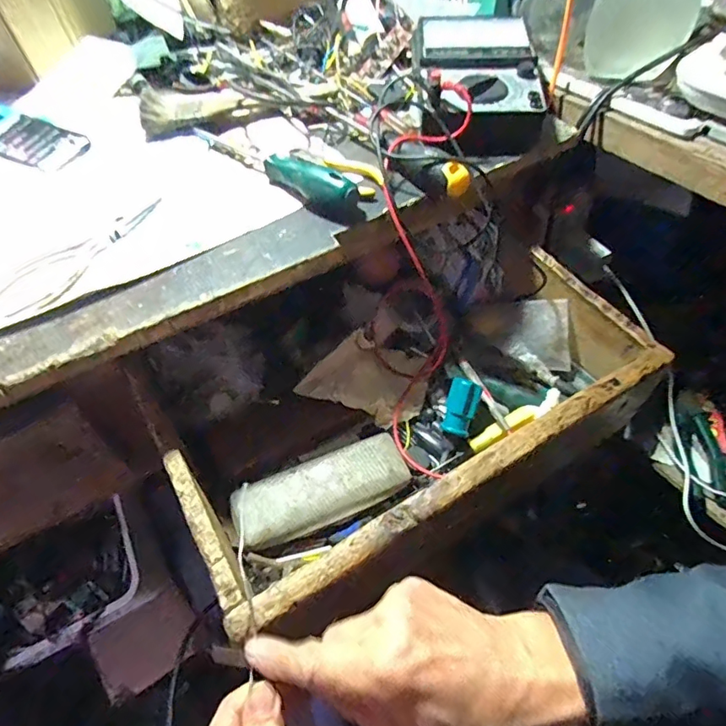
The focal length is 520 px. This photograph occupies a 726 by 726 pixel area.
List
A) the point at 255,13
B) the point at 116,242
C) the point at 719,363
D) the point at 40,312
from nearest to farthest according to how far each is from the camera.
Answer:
the point at 40,312 < the point at 116,242 < the point at 255,13 < the point at 719,363

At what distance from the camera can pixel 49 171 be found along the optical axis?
0.47 meters

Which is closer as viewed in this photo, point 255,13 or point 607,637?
point 607,637

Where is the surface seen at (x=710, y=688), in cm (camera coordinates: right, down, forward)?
(18.7, 17.5, 27.8)

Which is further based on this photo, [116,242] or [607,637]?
[116,242]

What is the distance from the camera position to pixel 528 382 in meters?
0.51

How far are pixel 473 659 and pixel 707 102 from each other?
0.47 metres

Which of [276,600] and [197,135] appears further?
[197,135]

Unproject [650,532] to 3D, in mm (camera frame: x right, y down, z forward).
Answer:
(455, 268, 820)

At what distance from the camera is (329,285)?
52.5 centimetres

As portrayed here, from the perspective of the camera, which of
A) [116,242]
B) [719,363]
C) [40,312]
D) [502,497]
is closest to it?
[40,312]

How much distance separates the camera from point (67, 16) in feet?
1.82

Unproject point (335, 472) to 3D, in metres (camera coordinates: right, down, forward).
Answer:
(-0.024, 0.094, 0.446)

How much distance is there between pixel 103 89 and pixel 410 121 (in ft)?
1.08

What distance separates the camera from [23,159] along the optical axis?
1.565ft

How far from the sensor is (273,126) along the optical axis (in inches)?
19.75

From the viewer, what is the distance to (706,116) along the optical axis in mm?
445

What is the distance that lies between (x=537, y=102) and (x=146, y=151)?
35.8 cm

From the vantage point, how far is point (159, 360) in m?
0.44

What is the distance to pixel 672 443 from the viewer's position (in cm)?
68.3

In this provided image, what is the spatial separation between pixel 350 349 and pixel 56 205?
0.29 meters

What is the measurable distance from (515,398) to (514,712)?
0.930 feet

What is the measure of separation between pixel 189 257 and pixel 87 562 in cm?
54.8
